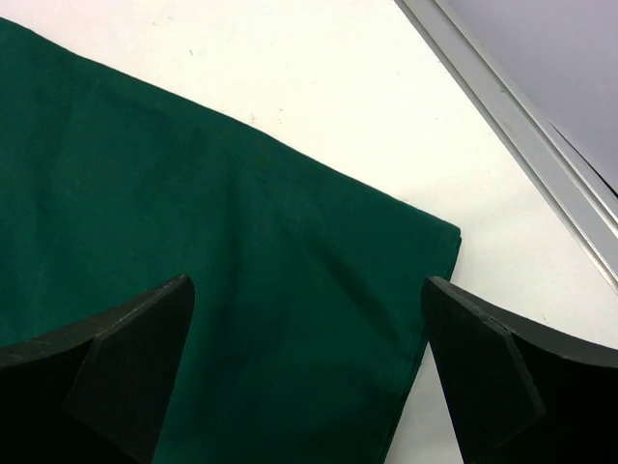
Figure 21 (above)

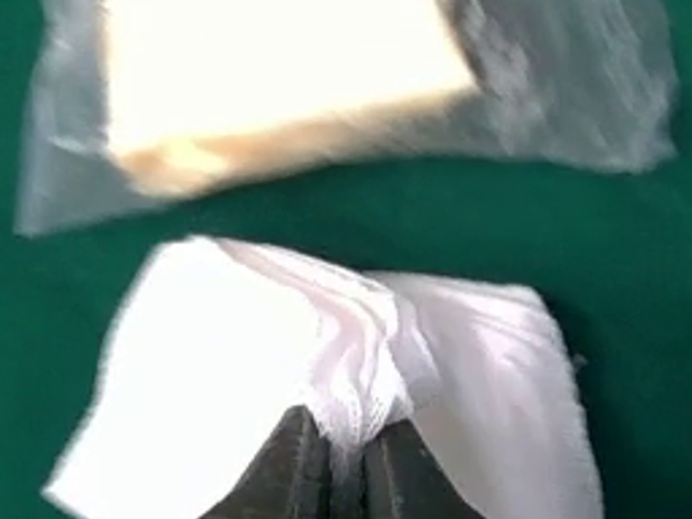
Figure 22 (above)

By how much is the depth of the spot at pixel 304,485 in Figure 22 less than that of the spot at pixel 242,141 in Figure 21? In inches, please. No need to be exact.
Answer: 5
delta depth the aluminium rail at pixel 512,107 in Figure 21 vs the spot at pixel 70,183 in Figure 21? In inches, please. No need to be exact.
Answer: 3
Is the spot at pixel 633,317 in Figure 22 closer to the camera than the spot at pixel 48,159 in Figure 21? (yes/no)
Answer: Yes
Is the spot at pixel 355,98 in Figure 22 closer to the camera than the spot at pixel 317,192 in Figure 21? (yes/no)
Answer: Yes
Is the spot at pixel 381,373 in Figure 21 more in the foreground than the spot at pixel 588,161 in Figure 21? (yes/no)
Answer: Yes
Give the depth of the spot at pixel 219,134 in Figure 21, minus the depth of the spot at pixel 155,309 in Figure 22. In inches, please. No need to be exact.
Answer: 3
